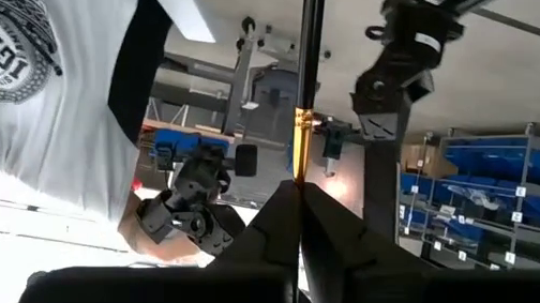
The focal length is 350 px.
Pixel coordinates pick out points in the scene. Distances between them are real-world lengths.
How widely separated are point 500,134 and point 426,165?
46.29 inches

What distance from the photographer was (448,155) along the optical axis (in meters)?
5.153

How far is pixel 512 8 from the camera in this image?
1.794 meters

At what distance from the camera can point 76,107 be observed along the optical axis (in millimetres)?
612

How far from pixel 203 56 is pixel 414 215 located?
408.0 centimetres

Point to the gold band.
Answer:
(299, 157)

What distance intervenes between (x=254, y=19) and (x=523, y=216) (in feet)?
12.552

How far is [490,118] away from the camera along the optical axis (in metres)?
3.761

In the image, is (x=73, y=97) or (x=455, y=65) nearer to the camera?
(x=73, y=97)

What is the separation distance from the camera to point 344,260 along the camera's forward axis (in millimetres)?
63

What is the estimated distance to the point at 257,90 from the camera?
9.916 feet

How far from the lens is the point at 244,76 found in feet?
8.851

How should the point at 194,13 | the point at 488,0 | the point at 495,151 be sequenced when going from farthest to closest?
the point at 495,151, the point at 194,13, the point at 488,0

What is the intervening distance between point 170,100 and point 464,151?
400.0 cm

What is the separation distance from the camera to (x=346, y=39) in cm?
256.6

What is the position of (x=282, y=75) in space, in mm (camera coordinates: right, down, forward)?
(102, -635, 2893)

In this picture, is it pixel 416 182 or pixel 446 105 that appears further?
pixel 416 182

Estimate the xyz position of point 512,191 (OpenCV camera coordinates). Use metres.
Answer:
(2.921, 0.477, 4.215)
